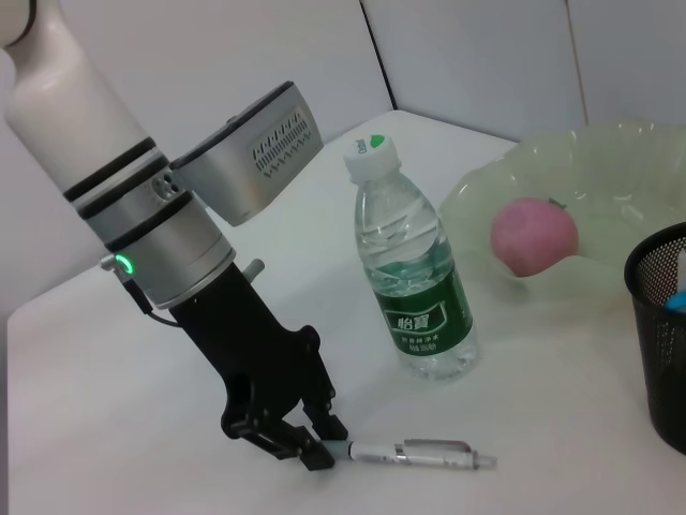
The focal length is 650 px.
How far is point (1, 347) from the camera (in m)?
0.824
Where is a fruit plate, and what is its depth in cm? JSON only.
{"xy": [600, 161], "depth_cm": 57.3}
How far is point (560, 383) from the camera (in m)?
0.425
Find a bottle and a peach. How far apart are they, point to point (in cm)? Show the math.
Bottle: at (413, 274), depth ≈ 41.3 cm
Peach: at (534, 236), depth ≈ 48.9 cm
Offset in the image plane ≈ 10.2 cm
Depth offset = 48.9 - 41.3 = 7.6 cm
Distance = √(offset in the image plane² + depth offset²) = √(10.2² + 7.6²) = 12.7 cm
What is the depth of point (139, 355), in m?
0.633
